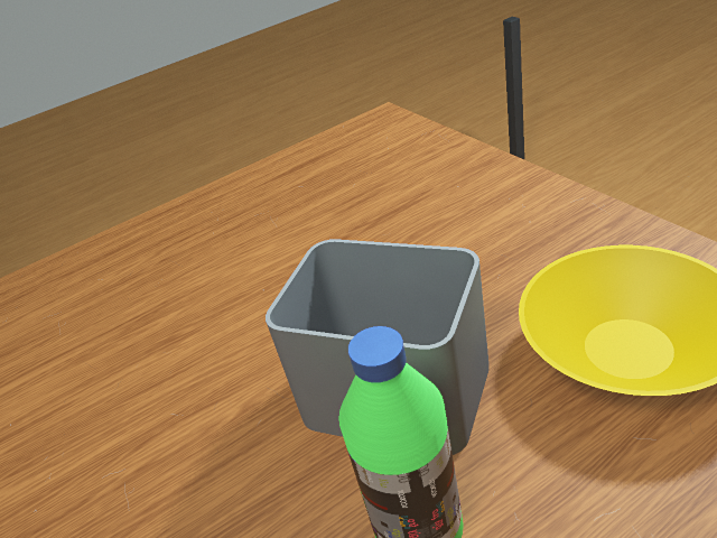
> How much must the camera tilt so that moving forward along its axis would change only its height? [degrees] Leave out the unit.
53
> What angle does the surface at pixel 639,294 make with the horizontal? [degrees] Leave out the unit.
39
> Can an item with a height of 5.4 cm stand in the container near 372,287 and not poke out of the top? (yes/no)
yes
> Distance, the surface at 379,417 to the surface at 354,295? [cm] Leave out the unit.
23.3
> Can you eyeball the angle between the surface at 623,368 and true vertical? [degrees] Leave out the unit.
90
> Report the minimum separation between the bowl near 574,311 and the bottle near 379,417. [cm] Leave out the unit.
11.5
